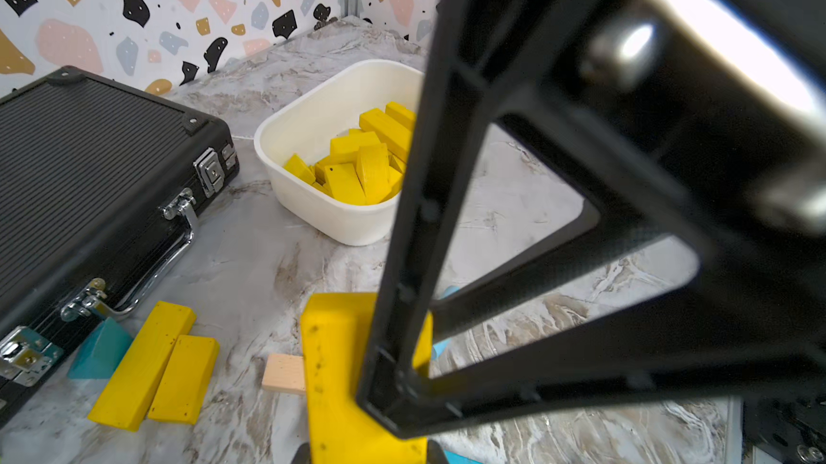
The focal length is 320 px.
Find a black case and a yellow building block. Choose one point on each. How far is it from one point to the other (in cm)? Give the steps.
Black case: pixel (68, 185), depth ~ 26.2 cm
Yellow building block: pixel (125, 397), depth ~ 22.6 cm
Difference across the image ~ 16.7 cm
Depth difference = 26.2 - 22.6 = 3.6 cm
Total distance = sqrt(difference across the image**2 + depth difference**2) = sqrt(16.7**2 + 3.6**2) = 17.1 cm
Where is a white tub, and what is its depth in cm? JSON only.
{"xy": [300, 129], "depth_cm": 36.5}
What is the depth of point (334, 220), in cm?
29.5
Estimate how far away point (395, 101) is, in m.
0.442
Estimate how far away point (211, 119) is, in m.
0.321
